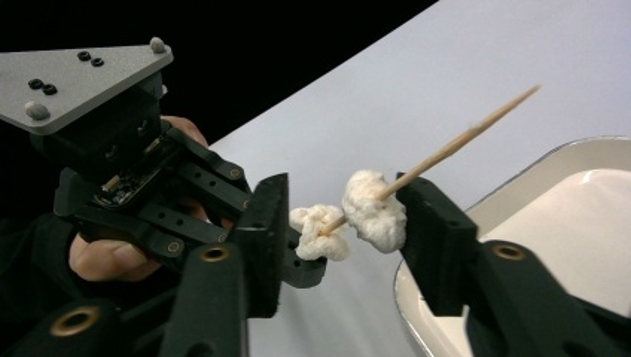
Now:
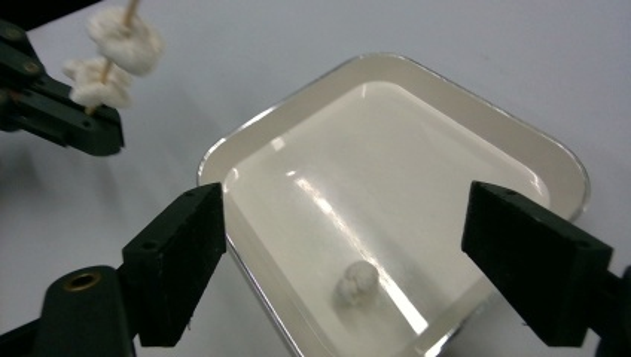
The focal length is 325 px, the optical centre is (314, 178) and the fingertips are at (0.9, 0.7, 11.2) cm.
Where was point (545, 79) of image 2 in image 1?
out of view
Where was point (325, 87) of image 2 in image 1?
[529, 181]
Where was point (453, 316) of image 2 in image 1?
out of view
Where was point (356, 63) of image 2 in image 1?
[567, 150]
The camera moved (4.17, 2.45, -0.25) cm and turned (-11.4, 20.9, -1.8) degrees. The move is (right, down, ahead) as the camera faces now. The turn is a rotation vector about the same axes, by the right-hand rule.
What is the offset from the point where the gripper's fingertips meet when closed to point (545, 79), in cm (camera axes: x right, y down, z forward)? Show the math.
In image 1: out of view, so can't triangulate
Depth by eye ≈ 19.8 cm
Right of the camera = (x - centre x) × depth / focal length = (545 - 314) × 19.8 / 325 = 14.1 cm
Down from the camera = (y - centre y) × depth / focal length = (79 - 178) × 19.8 / 325 = -6.0 cm
From the fingertips = (right, down, depth) - fingertips = (14.1, -6.0, 19.8) - (0.9, 0.7, 11.2) = (13.2, -6.7, 8.6) cm
Between the fingers? no
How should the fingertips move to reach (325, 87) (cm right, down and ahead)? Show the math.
In image 1: (529, 181)
Lens distortion: small
Without the rotation = (529, 181) rotated by (11.4, -20.9, 1.8) degrees = (389, 124)
Shift in x = 389 - 325 = 64 px
Pixels from centre = 389 - 314 = 75 px
Depth = (focal length × move right - pixels from centre × move ahead) / shift = (325 × 4.17 - 75 × (-0.25)) / 64 = (1355.25 - (-18.75)) / 64 = 1374 / 64 = 21.5 cm
Right of the camera = (x - centre x) × depth / focal length = (325 - 314) × 21.5 / 325 = 0.7 cm
Down from the camera = (y - centre y) × depth / focal length = (87 - 178) × 21.5 / 325 = -6.0 cm
From the fingertips = (right, down, depth) - fingertips = (0.7, -6.0, 21.5) - (0.9, 0.7, 11.2) = (-0.2, -6.7, 10.3) cm
Between the fingers? no
